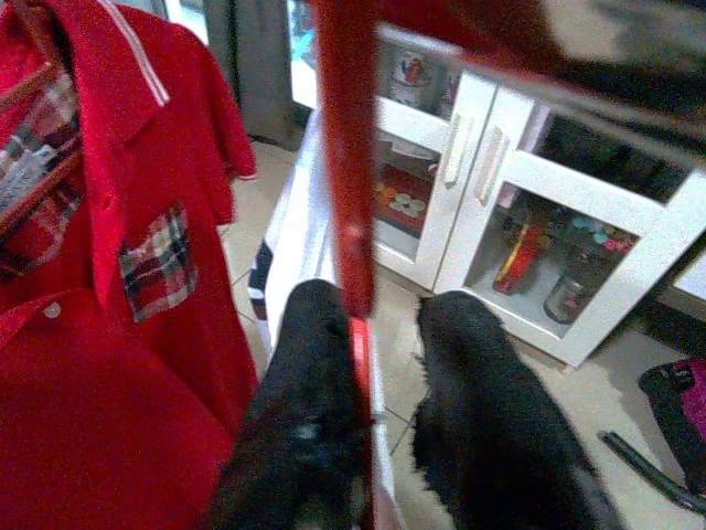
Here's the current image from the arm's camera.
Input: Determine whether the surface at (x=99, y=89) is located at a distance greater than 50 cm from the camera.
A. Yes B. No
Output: B
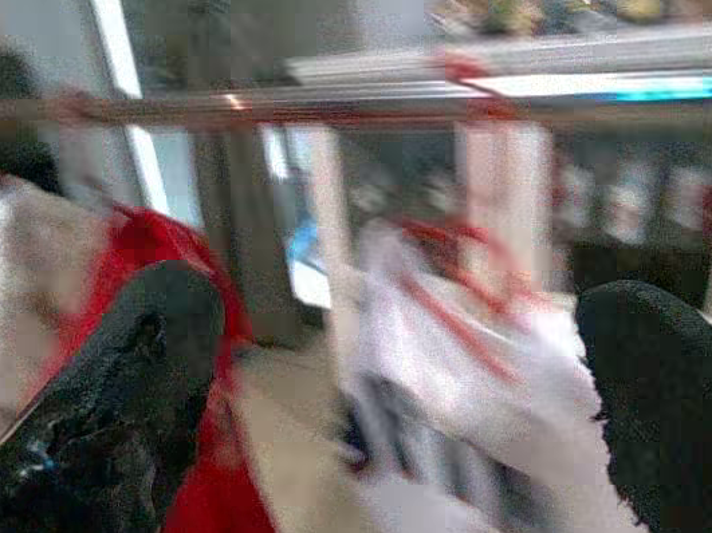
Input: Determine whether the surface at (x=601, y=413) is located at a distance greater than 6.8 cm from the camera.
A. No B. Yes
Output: B
